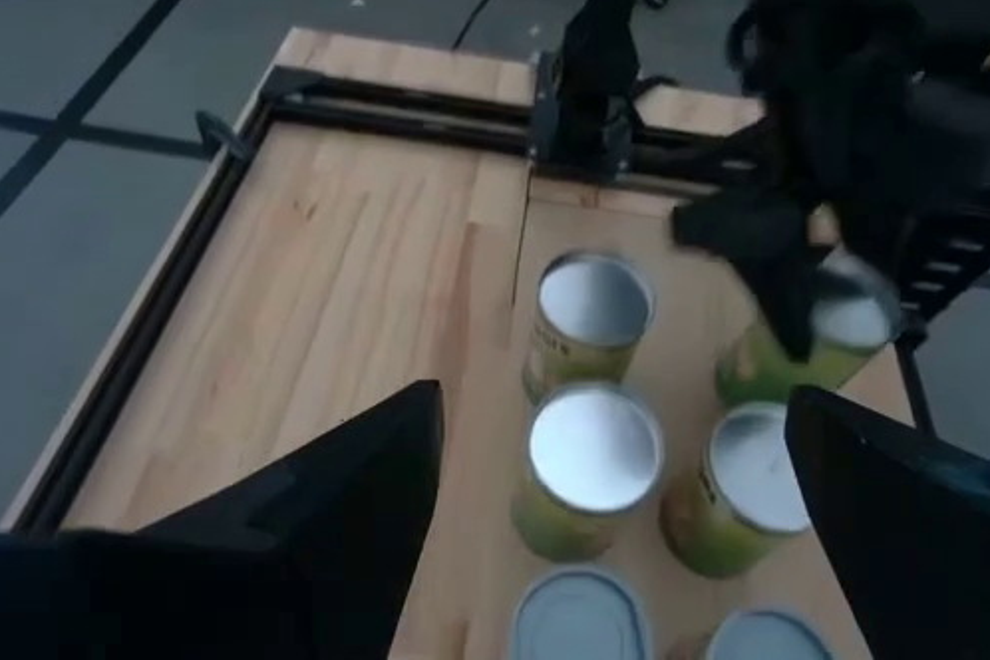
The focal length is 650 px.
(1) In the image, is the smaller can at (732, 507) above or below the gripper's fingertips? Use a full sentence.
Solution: In the image, the smaller can at (732, 507) is below the gripper's fingertips.
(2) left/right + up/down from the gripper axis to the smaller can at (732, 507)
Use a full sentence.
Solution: It's 2.7 inches right and 5.6 inches down in the gripper's frame.
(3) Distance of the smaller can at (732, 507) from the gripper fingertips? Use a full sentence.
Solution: Distance from the claw tips to the smaller can at (732, 507) is estimated at 8.9 inches.
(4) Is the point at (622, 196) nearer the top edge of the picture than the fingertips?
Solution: Yes.
